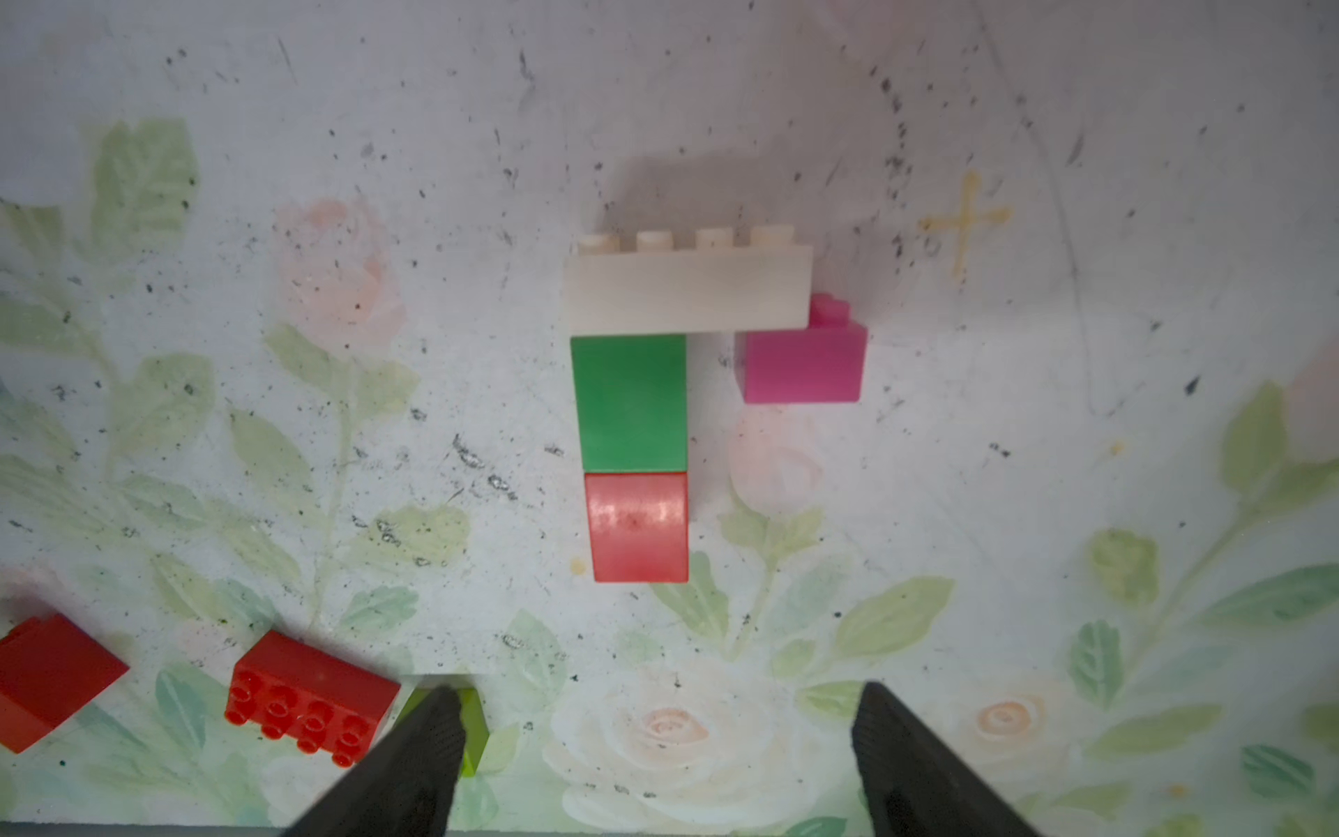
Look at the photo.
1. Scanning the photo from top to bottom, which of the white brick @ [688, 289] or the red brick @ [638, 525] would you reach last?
the red brick
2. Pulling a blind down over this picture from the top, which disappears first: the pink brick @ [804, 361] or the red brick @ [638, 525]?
the pink brick
